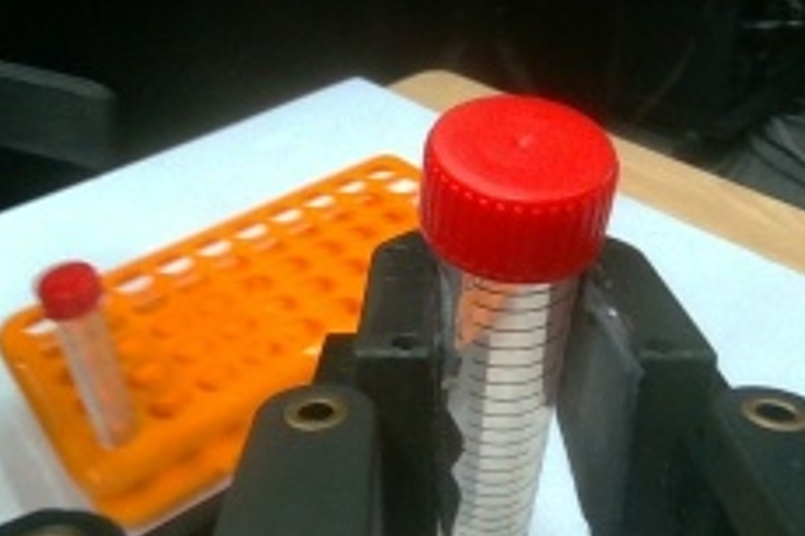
**Question:** Should the camera swing right or left to bring the glossy orange plastic rack near (222, 306) toward the centre of the view?
**Answer:** Left

**Question:** If you stood behind the camera looking the way it points, which hand would be on the side of the glossy orange plastic rack near (222, 306): left or right?
**Answer:** Left

